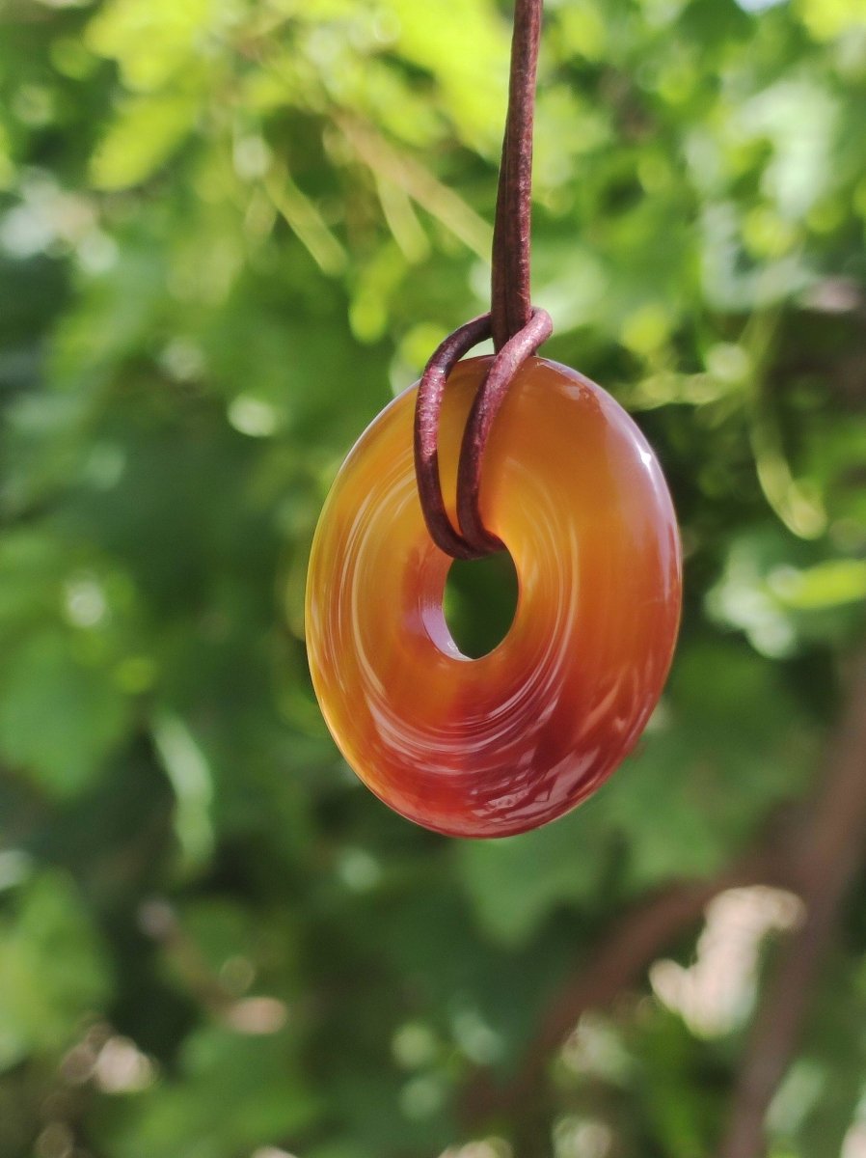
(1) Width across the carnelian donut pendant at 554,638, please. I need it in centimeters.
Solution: 3.9 cm.
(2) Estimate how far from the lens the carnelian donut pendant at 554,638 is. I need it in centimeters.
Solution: 14.3 cm.
